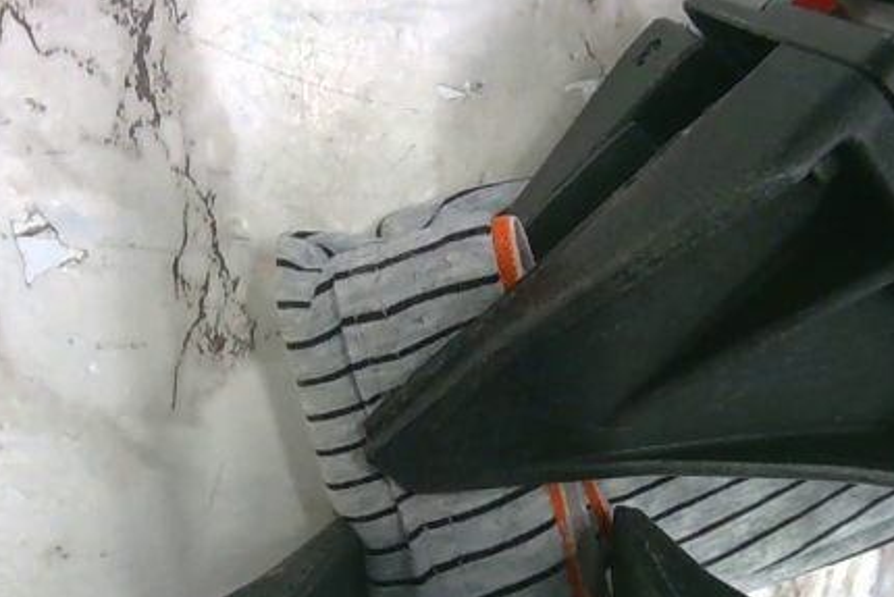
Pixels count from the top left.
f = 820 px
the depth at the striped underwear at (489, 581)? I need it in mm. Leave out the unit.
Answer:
130
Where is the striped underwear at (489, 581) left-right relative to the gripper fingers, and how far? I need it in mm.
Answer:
right: 1
